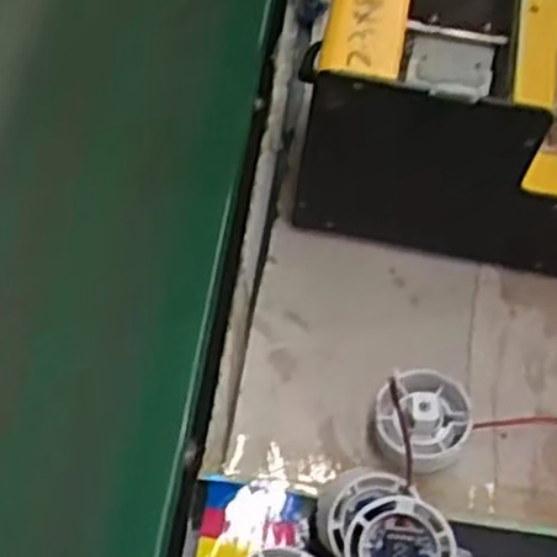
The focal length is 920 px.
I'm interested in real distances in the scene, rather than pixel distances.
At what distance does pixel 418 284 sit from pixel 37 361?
247 mm

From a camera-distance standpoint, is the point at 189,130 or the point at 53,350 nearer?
the point at 53,350

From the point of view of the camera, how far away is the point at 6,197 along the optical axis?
2.049 feet

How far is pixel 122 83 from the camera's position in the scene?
0.689 m

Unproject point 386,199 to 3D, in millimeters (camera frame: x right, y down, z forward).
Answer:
(66, -48, 571)

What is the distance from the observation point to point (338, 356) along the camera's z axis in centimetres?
56.3

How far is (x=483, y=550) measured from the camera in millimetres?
510

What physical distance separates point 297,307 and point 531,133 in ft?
0.565

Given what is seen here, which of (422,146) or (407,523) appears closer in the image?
(407,523)

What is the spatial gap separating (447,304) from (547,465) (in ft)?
0.388

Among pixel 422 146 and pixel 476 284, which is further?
pixel 476 284

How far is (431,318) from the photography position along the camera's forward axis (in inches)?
23.16

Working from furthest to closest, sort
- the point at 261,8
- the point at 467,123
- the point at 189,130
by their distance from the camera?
the point at 261,8 → the point at 189,130 → the point at 467,123

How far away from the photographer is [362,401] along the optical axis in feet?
1.794

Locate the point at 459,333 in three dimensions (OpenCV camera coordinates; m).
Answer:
(0.113, 0.035, 0.581)

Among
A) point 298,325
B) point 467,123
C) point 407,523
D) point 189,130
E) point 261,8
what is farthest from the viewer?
point 261,8

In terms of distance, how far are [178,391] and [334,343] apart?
101 mm

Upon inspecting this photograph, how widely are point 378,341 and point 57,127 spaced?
0.915 feet

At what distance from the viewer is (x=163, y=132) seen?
67.1cm

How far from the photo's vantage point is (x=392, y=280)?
0.602m

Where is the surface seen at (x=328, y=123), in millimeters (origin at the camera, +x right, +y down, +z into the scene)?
(27, -85, 518)

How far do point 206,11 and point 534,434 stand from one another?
1.383ft

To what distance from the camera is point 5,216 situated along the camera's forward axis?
616 millimetres
